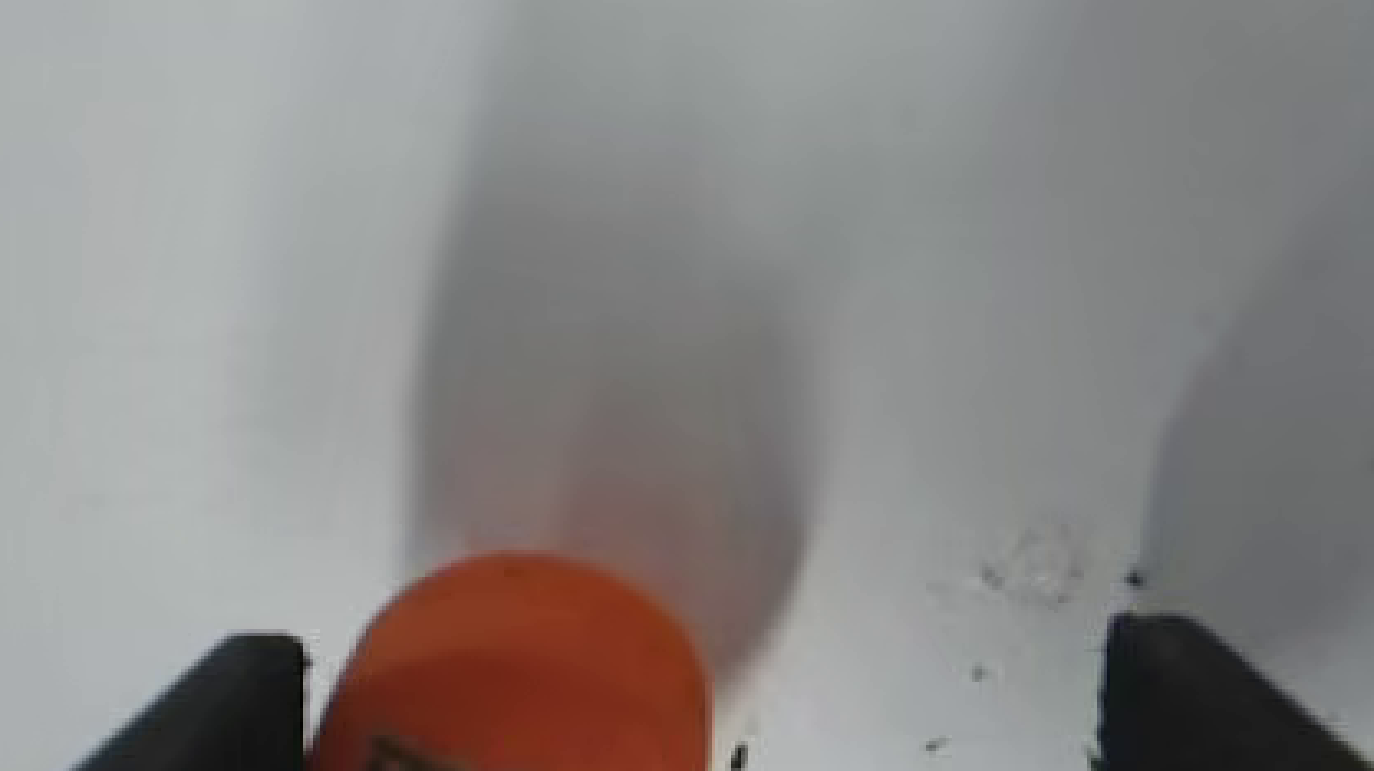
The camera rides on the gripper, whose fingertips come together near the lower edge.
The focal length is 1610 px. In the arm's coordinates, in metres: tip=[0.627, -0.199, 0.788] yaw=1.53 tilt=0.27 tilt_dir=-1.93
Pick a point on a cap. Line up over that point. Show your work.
Cap: pixel (512, 746)
Going straight down, the gripper lands at: (706, 754)
Error right in the image ≈ -0.007 m
Error up in the image ≈ 0.011 m
Image right, in the arm's axes = (cos(yaw), sin(yaw)) = (cos(1.53), sin(1.53)) = (0.041, 0.999)
Image up, in the arm's axes = (-sin(yaw), cos(yaw)) = (-0.999, 0.041)
Move = error right × image right + error up × image up = -0.007 × (0.041, 0.999) + 0.011 × (-0.999, 0.041) = (-0.011, -0.007) m
Target = tip + move = (0.627, -0.199) + (-0.011, -0.007) = (0.616, -0.206) m
Distance to move = √((-0.011)² + (-0.007)²) = 0.013 m
Lined up before moving (within 0.02 m)? 0.013 < 0.02, so yes
